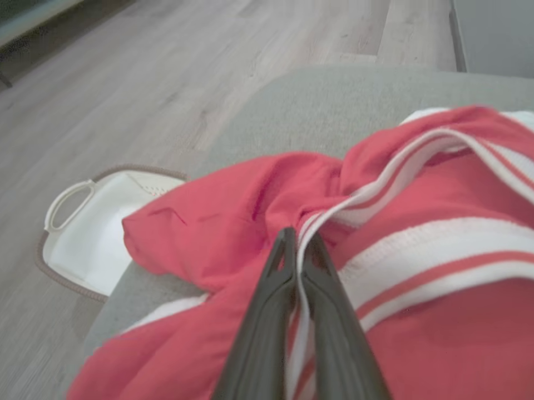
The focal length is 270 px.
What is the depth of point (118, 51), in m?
1.162
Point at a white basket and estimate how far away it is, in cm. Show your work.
Location: (87, 233)
Edges: (59, 283), (134, 165)
Apparent size = sqrt((134 - 59)^2 + (283 - 165)^2) = 140 px
Real size ≈ 23.6 cm
Distance from the camera = focal length * real size / apparent size = 270 * 23.6 / 140 = 45.5 cm
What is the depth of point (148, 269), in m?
0.165
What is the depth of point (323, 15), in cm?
117.2
